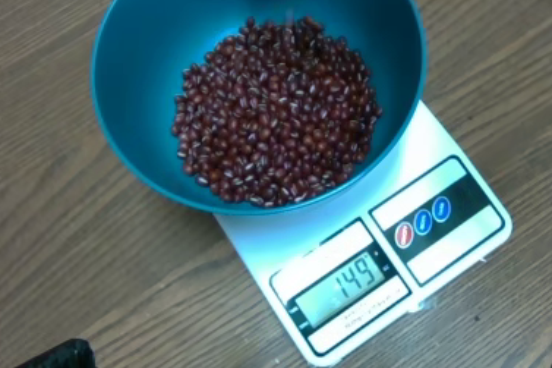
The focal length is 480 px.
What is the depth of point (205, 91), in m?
0.29
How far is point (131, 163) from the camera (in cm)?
22.3
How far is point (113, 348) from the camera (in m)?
0.30
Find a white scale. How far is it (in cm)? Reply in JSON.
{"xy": [350, 257], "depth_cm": 29.1}
